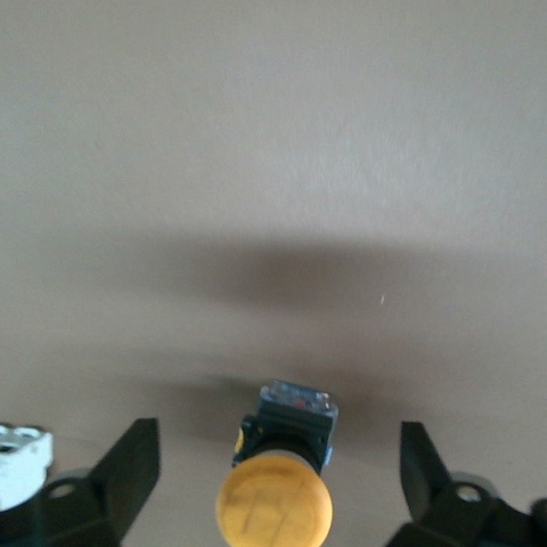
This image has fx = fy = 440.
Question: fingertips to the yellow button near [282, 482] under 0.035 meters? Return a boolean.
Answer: true

